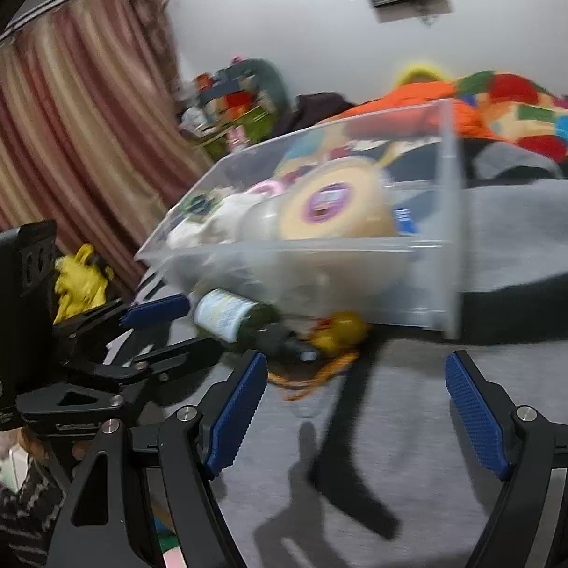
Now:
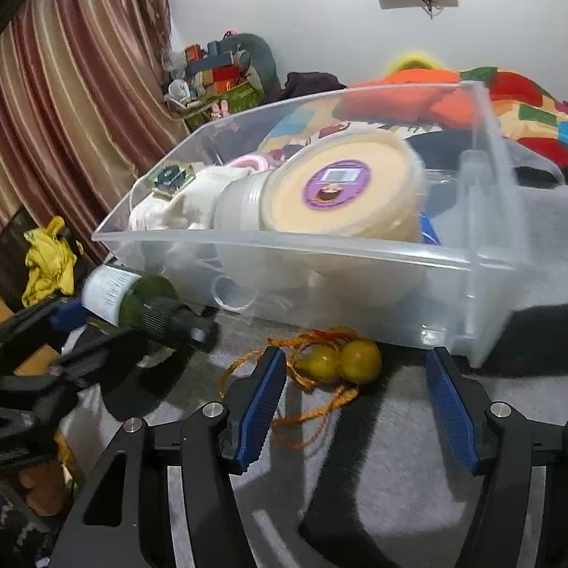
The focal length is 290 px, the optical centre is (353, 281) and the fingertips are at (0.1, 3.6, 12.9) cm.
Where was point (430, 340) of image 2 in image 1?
[416, 319]
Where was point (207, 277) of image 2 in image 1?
[238, 283]
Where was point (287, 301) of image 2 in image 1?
[303, 297]
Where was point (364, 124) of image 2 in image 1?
[368, 142]
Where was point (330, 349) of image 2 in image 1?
[334, 330]
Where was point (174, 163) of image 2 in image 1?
[202, 192]
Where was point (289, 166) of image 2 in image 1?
[294, 191]
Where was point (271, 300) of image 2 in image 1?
[290, 297]
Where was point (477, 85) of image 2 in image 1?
[445, 103]
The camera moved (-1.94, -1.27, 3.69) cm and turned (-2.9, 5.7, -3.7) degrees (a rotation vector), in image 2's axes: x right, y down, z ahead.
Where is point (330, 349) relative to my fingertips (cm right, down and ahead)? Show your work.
Match in image 1: (334, 330)
Lens distortion: small
With the camera's turn undone = (334, 330) rotated by (2.9, -5.7, 3.7) degrees = (302, 313)
Parallax in y = 313 - 349 = -36 px
Pixels from centre = 313 - 281 = 32 px
Depth = (focal length * move down - pixels from centre * move ahead) / parallax = (290 * (-1.27) - 32 * 3.69) / (-36) = (-368.3 - 118.08) / (-36) = -486.38 / (-36) = 13.5 cm
Right of the camera = (x - centre x) * depth / focal length = (330 - 353) * 13.5 / 290 = -1.1 cm
Down from the camera = (y - centre y) * depth / focal length = (349 - 281) * 13.5 / 290 = 3.2 cm
Offset = (right, down, depth) - fingertips = (-1.1, 3.2, 13.5) - (0.1, 3.6, 12.9) = (-1.2, -0.4, 0.6) cm
Between the fingers? maybe
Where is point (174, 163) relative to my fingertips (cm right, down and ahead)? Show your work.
Match in image 1: (202, 192)
Lens distortion: too large to triangulate
Estimated depth ≈ 17.3 cm
Right of the camera ≈ -13.4 cm
Down from the camera ≈ -8.8 cm
Offset = (right, down, depth) - fingertips = (-13.4, -8.8, 17.3) - (0.1, 3.6, 12.9) = (-13.5, -12.4, 4.4) cm
Between the fingers? no
